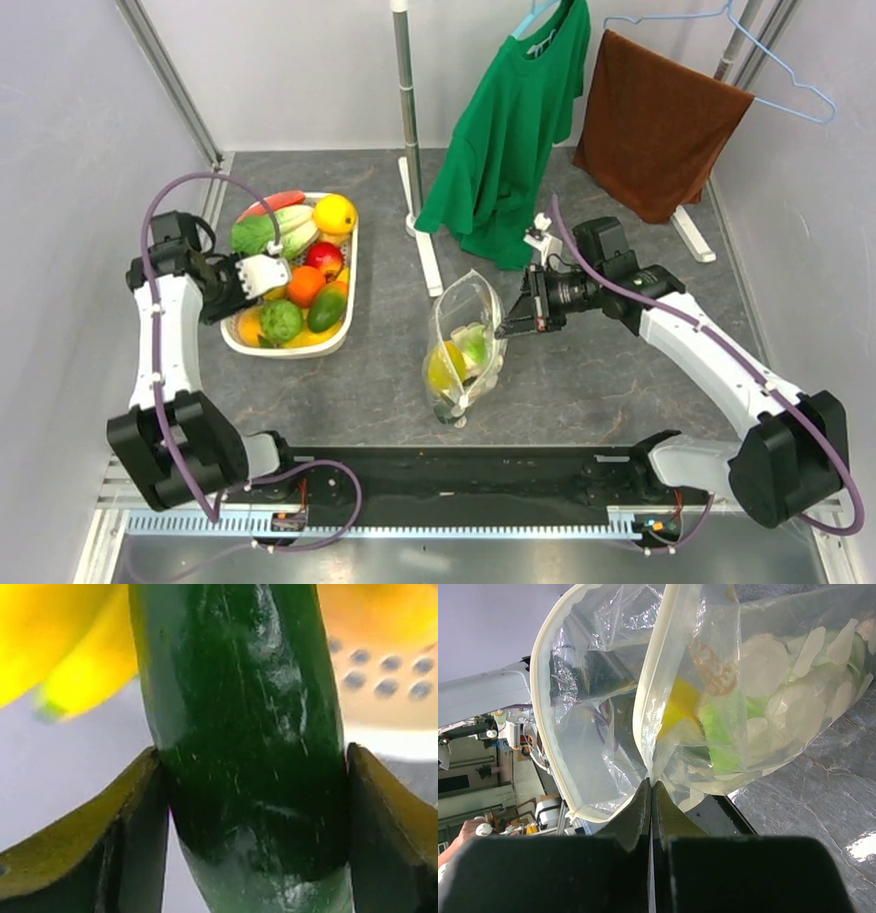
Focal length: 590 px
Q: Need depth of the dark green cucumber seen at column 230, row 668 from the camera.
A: 113 mm
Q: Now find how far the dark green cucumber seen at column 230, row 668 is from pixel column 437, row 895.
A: 60 mm
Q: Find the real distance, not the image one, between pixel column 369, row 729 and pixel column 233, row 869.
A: 82 mm
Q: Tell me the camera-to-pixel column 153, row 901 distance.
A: 119 mm
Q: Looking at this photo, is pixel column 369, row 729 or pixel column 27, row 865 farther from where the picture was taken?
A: Pixel column 369, row 729
